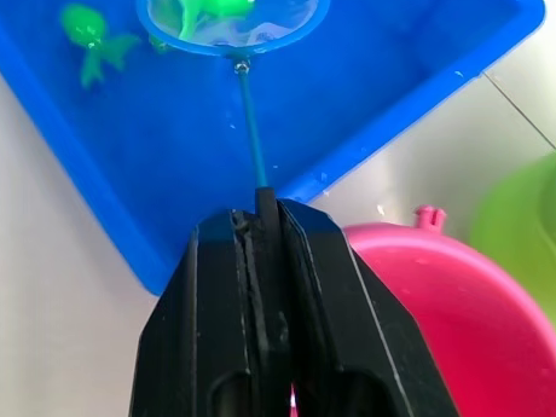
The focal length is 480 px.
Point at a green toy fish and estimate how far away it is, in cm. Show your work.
Position in the image: (85, 25)
Opposite edges: (66, 34), (121, 69)
Size in pixels = √((121 − 66)² + (69 − 34)²) = 65 px
Physical size ≈ 3.2 cm
Distance = focal length × physical size ÷ size in pixels = 480 × 3.2 ÷ 65 = 23.6 cm
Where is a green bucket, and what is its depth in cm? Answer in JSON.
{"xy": [544, 224], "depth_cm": 18.1}
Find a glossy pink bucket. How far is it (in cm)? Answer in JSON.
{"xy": [538, 412], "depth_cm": 15.7}
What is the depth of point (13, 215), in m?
0.220
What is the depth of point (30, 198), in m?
0.222
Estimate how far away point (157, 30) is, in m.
0.189
